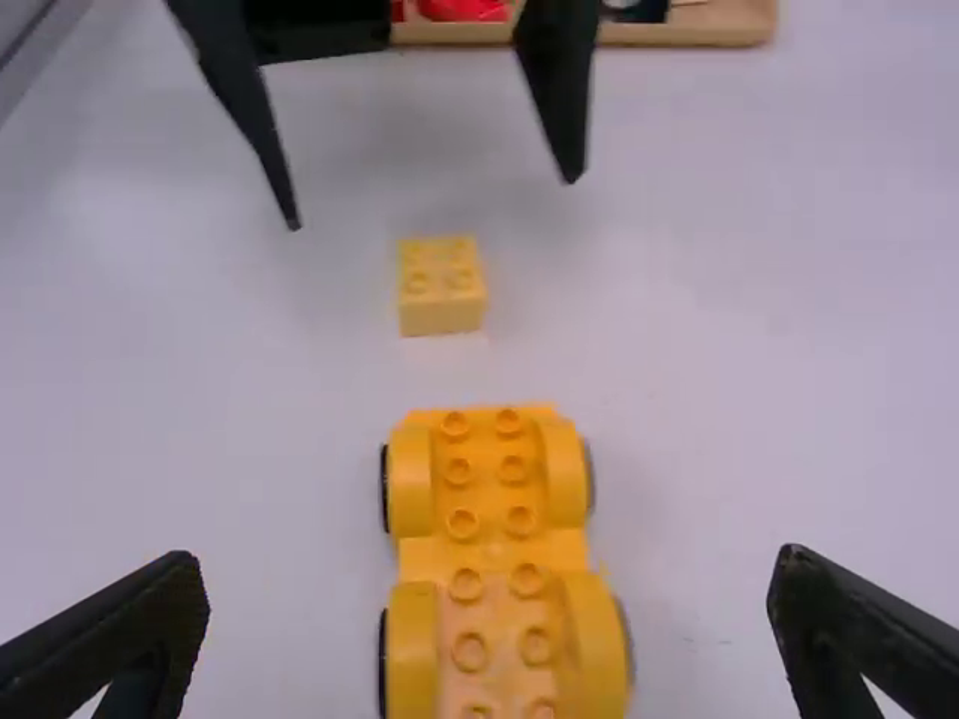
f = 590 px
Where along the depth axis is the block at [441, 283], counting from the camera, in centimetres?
Depth: 22.2cm.
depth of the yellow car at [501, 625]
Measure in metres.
0.146m from the camera.
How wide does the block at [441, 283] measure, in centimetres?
Around 3.3cm across.
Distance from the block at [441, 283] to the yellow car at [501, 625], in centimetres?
Around 12.4cm.
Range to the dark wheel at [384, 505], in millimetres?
That's 173mm.
